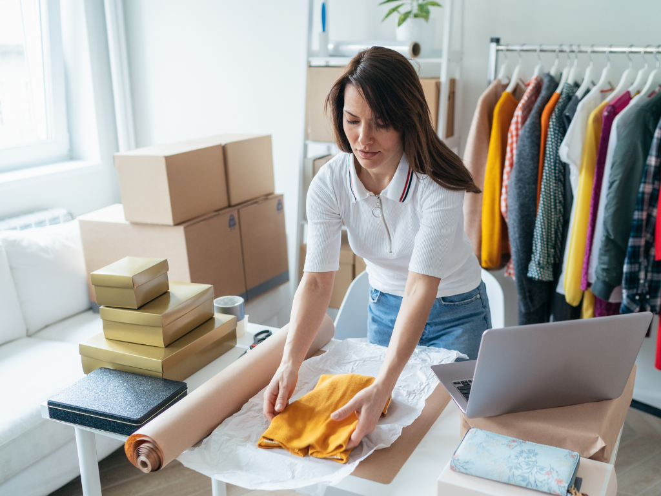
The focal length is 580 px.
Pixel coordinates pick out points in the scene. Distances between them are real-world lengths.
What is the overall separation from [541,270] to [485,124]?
0.60 metres

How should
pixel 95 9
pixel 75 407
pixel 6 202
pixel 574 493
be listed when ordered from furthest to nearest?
pixel 95 9 > pixel 6 202 > pixel 75 407 > pixel 574 493

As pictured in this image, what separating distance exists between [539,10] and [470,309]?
1.59 meters

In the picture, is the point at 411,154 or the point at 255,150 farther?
the point at 255,150

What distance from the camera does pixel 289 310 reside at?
9.11 feet

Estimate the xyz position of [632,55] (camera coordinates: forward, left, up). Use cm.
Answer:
(223, -117, 75)

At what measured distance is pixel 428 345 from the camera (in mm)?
1351

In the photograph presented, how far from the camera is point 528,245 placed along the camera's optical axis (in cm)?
212

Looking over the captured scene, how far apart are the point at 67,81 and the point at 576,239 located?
2625 mm

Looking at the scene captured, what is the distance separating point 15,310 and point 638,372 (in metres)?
2.51

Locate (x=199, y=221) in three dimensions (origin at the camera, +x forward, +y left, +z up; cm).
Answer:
(208, 48, 10)

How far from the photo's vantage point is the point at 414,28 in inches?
89.8

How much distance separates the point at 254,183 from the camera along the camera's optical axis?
93.8 inches

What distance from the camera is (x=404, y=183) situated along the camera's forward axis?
3.78 feet

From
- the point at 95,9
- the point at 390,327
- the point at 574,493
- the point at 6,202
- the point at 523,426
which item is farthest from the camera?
the point at 95,9

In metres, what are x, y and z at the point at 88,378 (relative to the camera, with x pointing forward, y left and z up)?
(1.19, 0.50, -0.27)

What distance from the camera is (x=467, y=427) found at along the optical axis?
91cm

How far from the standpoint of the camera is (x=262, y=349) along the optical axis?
1.16 meters

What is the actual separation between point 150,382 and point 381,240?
56 cm

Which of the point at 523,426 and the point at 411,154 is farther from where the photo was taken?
the point at 411,154

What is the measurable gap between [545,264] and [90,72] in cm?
242

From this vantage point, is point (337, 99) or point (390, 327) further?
point (390, 327)

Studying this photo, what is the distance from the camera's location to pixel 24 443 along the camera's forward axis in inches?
64.7
